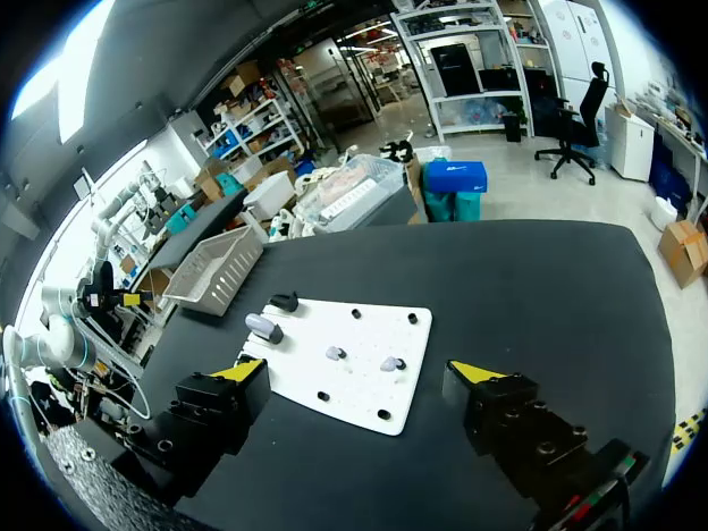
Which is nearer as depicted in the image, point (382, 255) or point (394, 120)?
point (382, 255)

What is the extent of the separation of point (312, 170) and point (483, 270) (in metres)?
3.340

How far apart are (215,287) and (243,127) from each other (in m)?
4.085

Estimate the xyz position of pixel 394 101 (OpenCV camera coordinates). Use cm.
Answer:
(91.5, -384.6, 458.6)

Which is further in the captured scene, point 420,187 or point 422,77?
point 422,77

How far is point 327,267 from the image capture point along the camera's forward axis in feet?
1.457

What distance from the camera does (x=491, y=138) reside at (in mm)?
2196

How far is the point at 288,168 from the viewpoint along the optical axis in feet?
9.654

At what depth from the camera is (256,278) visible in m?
0.531

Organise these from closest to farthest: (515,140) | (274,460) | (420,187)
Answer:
(274,460) → (420,187) → (515,140)

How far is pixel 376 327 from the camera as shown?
0.989 ft

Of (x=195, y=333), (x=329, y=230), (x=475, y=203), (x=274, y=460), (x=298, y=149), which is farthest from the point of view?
(x=298, y=149)

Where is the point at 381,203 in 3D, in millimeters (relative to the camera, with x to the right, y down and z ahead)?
(91, -205, 770)

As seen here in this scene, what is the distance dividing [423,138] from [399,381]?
331.9 cm

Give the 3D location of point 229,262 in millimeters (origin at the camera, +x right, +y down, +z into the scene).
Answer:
(-292, -9, 511)

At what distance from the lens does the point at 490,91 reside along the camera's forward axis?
179.7 cm

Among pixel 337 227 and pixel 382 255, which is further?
pixel 337 227

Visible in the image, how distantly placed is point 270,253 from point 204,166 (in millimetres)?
3833

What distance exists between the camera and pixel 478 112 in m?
2.158

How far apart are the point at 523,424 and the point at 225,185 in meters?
3.500

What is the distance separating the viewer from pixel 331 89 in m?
4.335

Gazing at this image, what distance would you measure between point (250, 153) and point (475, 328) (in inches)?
170.90

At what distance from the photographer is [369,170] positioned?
35.93 inches
